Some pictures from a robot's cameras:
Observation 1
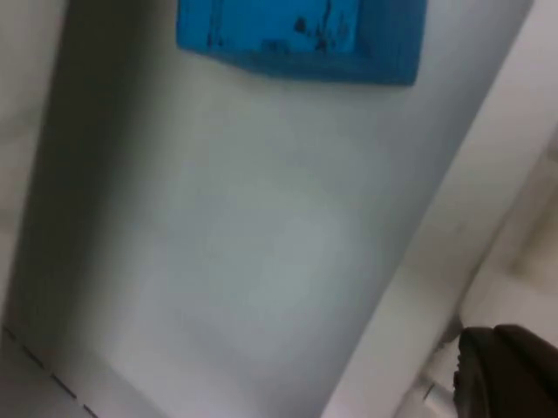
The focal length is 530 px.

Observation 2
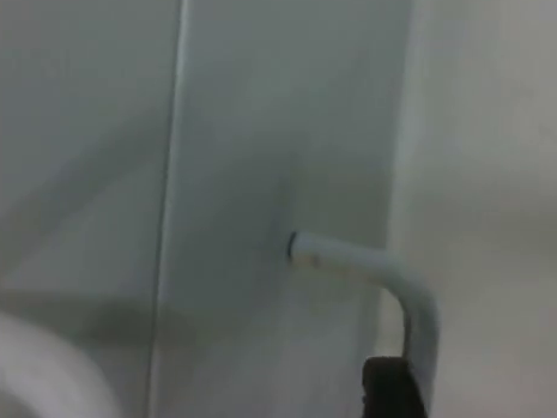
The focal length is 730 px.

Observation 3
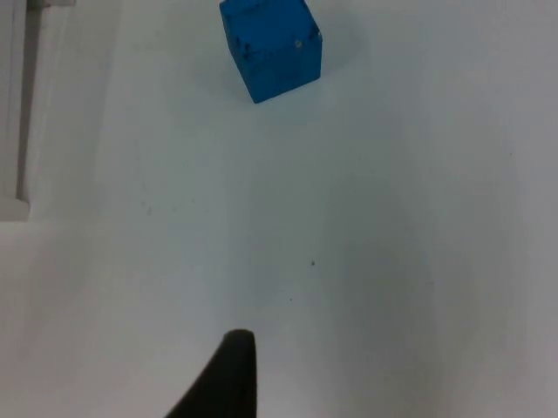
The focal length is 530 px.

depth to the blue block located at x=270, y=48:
32.2cm
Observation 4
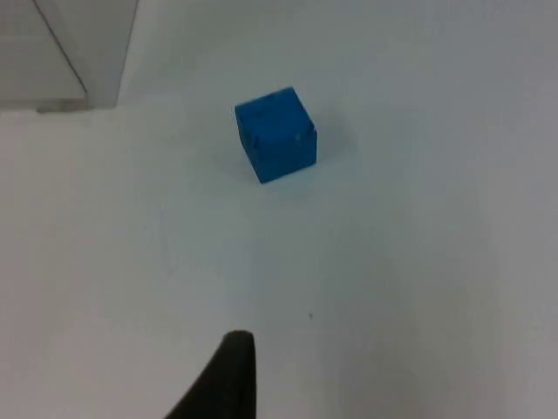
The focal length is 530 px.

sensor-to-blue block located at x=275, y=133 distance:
39.7cm
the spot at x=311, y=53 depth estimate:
50.3cm
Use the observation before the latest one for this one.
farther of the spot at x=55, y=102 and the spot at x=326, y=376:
the spot at x=55, y=102
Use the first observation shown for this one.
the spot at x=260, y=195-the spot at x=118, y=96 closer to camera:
the spot at x=260, y=195
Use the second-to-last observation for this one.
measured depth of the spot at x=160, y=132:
36.5cm
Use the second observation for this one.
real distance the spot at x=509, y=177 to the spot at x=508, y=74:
2.4cm
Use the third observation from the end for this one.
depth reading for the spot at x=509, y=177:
17.0cm
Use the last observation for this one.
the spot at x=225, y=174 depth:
44.3cm
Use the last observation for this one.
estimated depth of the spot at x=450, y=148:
44.6cm
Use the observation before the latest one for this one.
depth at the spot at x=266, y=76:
34.2cm
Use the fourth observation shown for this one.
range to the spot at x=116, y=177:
44.5cm
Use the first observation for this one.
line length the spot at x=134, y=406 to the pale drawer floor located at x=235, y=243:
9.1cm
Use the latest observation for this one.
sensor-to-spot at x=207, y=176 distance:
44.2cm
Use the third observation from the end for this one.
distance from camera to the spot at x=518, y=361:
17.1cm
